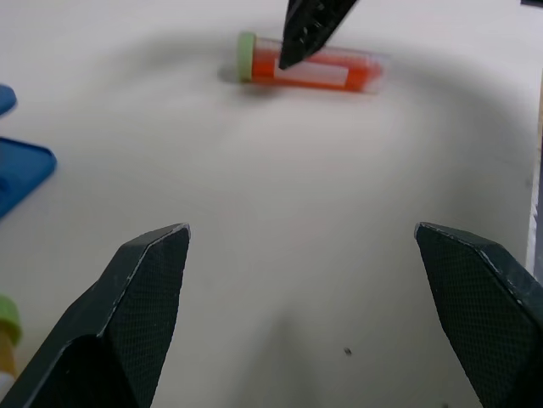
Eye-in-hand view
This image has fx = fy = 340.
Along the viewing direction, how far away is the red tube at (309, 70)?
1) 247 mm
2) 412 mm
1
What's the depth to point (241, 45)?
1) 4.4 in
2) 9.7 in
2
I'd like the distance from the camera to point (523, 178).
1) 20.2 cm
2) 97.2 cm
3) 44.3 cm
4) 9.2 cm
1
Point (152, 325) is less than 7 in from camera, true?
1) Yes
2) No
1
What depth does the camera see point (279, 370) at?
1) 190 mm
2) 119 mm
2
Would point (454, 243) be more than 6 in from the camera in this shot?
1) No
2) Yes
1
